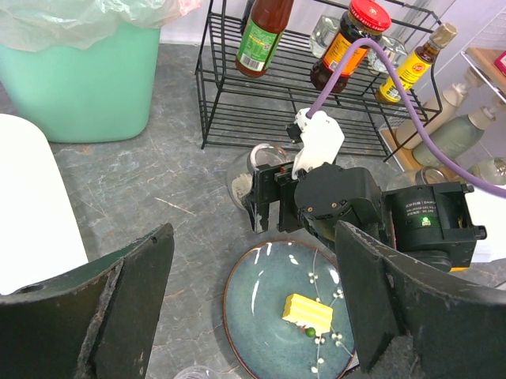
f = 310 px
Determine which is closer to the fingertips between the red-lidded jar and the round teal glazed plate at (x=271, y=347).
The round teal glazed plate.
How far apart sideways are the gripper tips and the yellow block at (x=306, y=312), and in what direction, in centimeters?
Right by 7.1 centimeters.
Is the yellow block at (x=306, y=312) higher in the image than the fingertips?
No.
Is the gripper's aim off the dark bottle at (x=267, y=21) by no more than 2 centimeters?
No.
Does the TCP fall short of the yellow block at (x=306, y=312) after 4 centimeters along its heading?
Yes.
